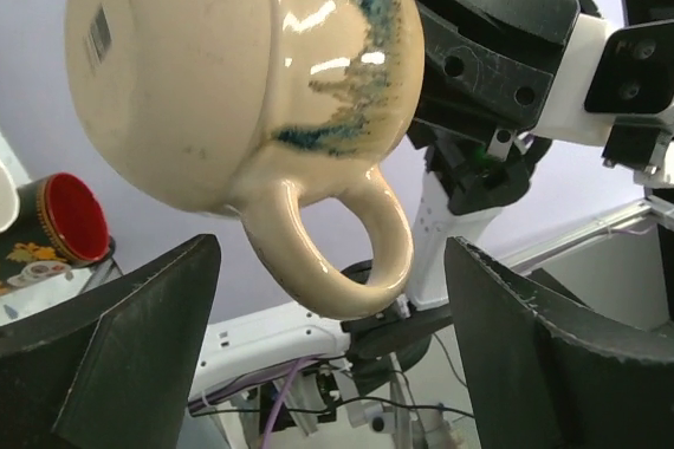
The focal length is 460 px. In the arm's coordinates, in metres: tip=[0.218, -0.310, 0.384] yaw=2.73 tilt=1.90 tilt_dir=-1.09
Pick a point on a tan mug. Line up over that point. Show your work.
Tan mug: at (245, 52)
Spot straight below the gripper: (330, 245)
Gap right in the picture ≈ -0.050 m
Gap up in the picture ≈ -0.049 m (as if seen from straight overhead; perspective puts the point's pixel above the landing spot)
Picture right, in the arm's axes = (cos(yaw), sin(yaw)) = (cos(2.73), sin(2.73)) = (-0.916, 0.400)
Picture up, in the arm's axes = (-sin(yaw), cos(yaw)) = (-0.400, -0.916)
Move = gap right × picture right + gap up × picture up = -0.050 × (-0.916, 0.400) + (-0.049) × (-0.400, -0.916) = (0.065, 0.025) m
New position = tip + move = (0.218, -0.310) + (0.065, 0.025) = (0.283, -0.285) m
Distance to move = √(0.065² + 0.025²) = 0.070 m
Lined up to begin with (within 0.02 m)? 0.070 ≥ 0.02, so no
